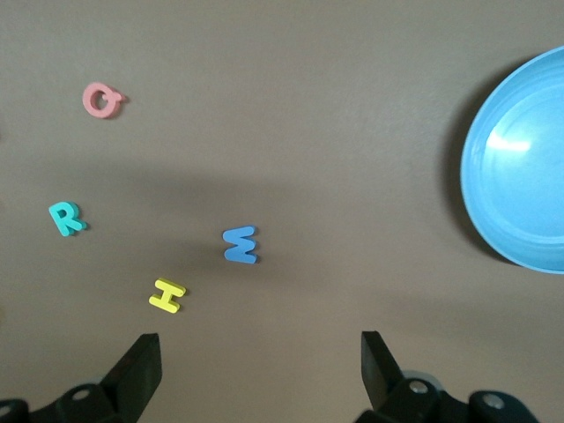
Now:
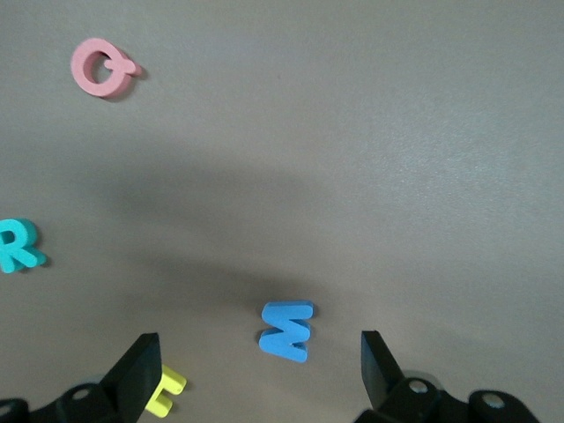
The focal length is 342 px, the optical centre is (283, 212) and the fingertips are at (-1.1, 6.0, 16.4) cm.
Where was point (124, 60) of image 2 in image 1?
[114, 93]
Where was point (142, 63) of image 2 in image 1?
[124, 92]
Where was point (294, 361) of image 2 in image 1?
[248, 263]
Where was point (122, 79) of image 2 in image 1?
[114, 105]
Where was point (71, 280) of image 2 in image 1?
[104, 236]
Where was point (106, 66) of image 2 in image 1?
[103, 98]
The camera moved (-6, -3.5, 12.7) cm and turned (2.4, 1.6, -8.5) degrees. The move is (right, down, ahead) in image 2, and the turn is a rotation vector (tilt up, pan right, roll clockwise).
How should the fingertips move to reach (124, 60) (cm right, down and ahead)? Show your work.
In image 1: (114, 93)
Lens distortion: small
Without the rotation = (114, 93) rotated by (-2.4, -1.6, 8.5) degrees = (123, 83)
Parallax in y = 83 - 60 = 23 px
Pixels from centre = 83 - 212 = -129 px
Depth = (focal length * move down - pixels from centre * move ahead) / parallax = (342 * (-3.5) - (-129) * 12.7) / 23 = (-1197 - (-1638.3)) / 23 = 441.3 / 23 = 19.2 cm
Right of the camera: about -9.0 cm
Down from the camera: about -8.6 cm
From the fingertips = (right, down, depth) - fingertips = (-9.0, -8.6, 19.2) - (-1.1, 6.0, 16.4) = (-7.9, -14.6, 2.8) cm
Between the fingers? no
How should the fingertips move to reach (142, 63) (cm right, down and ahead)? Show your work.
In image 1: (124, 92)
Lens distortion: small
Without the rotation = (124, 92) rotated by (-2.4, -1.6, 8.5) degrees = (133, 84)
Parallax in y = 84 - 63 = 21 px
Pixels from centre = 84 - 212 = -128 px
Depth = (focal length * move down - pixels from centre * move ahead) / parallax = (342 * (-3.5) - (-128) * 12.7) / 21 = (-1197 - (-1625.6)) / 21 = 428.6 / 21 = 20.4 cm
Right of the camera: about -8.6 cm
Down from the camera: about -9.1 cm
From the fingertips = (right, down, depth) - fingertips = (-8.6, -9.1, 20.4) - (-1.1, 6.0, 16.4) = (-7.5, -15.1, 4.0) cm
Between the fingers? no
